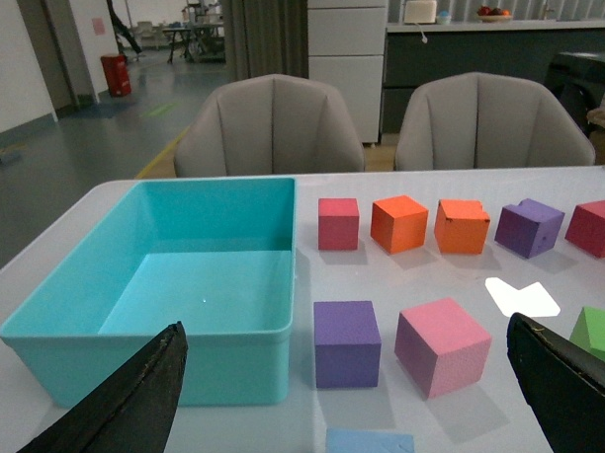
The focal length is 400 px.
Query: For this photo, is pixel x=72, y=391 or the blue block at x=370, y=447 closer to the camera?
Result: The blue block at x=370, y=447
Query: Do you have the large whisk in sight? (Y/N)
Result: N
